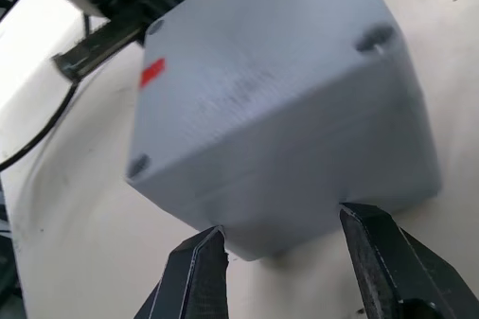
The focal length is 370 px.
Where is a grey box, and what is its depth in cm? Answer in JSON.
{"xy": [281, 113], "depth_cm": 7.2}
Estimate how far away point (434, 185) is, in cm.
10.0
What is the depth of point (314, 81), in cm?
6.9
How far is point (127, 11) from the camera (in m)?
0.159
